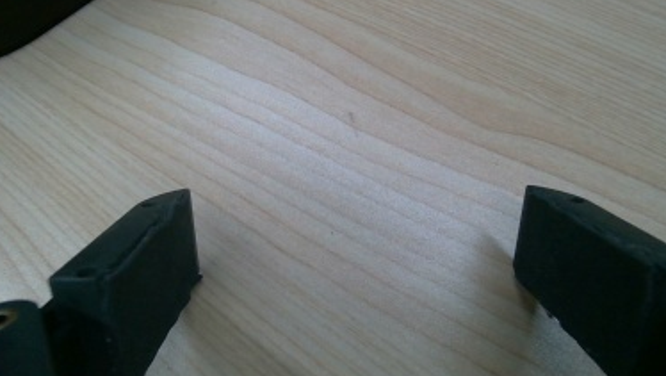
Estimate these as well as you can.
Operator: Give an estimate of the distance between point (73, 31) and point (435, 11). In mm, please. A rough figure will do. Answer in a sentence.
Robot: I'd say 136 mm.
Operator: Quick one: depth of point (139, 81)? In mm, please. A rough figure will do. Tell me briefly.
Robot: Looks like 129 mm.
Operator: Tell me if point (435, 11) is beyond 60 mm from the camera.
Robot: yes
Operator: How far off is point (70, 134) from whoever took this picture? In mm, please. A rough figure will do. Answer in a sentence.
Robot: Its depth is about 119 mm.
